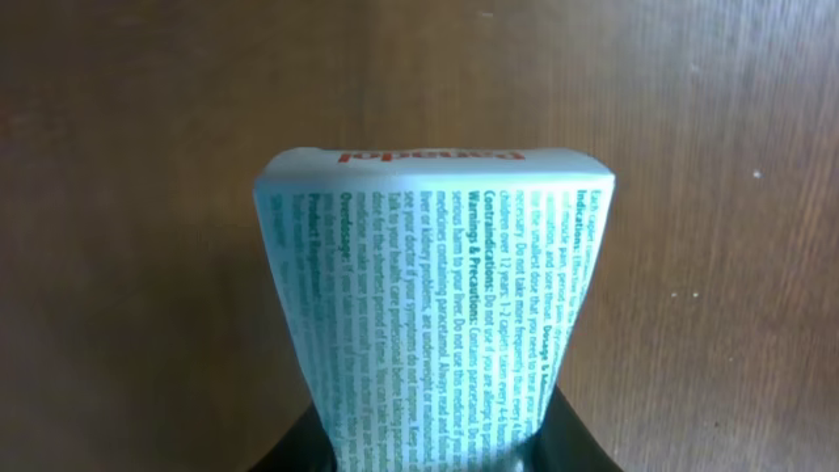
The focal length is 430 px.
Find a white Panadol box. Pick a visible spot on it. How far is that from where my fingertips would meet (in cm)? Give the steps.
Where the fingertips would meet: pixel (414, 391), depth ≈ 9.5 cm
White Panadol box: pixel (433, 243), depth ≈ 5.8 cm
Ahead = object depth − fingertip depth = 5.8 − 9.5 = -3.7 cm
Right of the fingertips ≈ 0.3 cm
Down from the fingertips ≈ -3.4 cm
Straight-line distance = √(ahead² + right² + down²) = √((-3.7)² + 0.3² + (-3.4)²) = 5.0 cm
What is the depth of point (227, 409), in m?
0.234
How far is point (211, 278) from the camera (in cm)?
21.4
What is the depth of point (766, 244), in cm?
19.1
